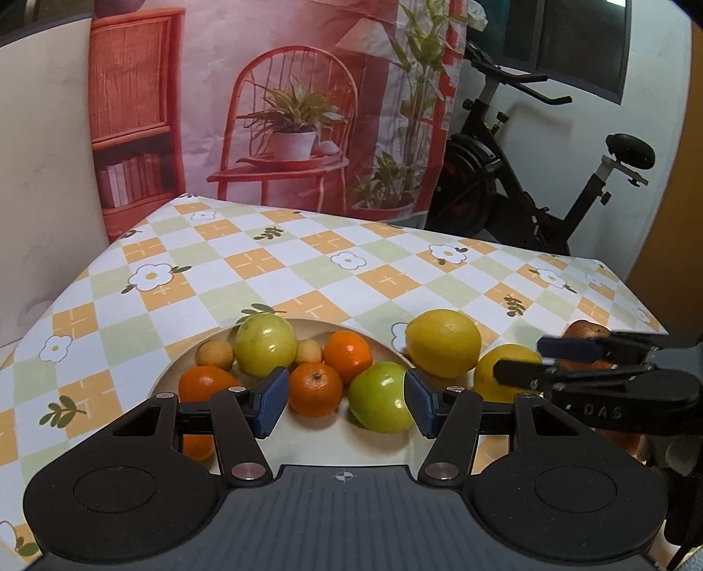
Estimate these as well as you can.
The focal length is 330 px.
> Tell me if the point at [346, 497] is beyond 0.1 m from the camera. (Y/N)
N.
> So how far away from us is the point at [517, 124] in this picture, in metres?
1.266 m.
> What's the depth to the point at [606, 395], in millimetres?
113 mm.
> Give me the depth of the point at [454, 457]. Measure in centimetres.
6.3 cm.
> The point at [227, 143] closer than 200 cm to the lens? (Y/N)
Y.
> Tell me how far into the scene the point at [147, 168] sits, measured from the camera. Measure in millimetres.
608 mm.
